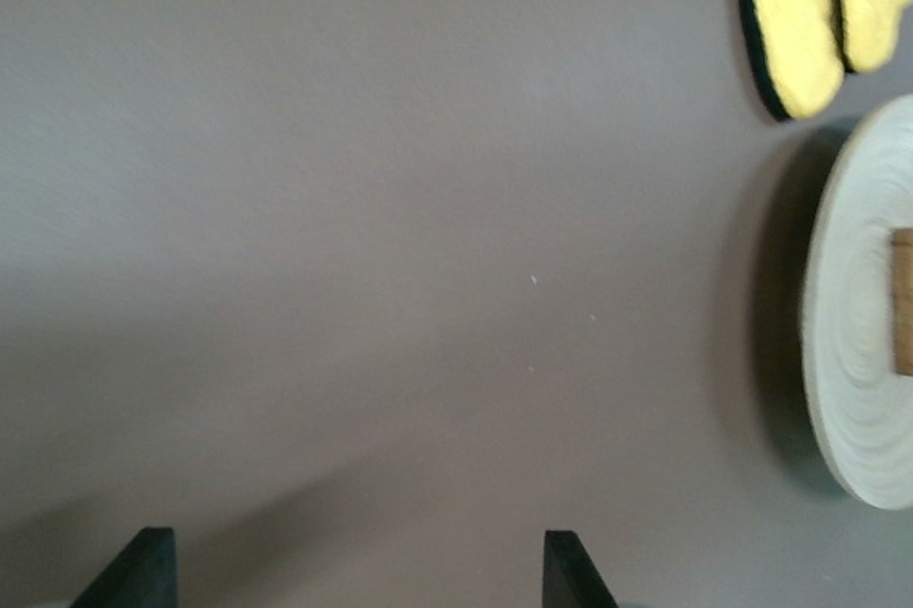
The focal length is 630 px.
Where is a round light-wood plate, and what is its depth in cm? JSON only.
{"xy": [865, 347], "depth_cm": 45.6}
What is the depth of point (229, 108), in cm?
22.5
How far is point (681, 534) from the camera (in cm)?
37.8
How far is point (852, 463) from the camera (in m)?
0.421
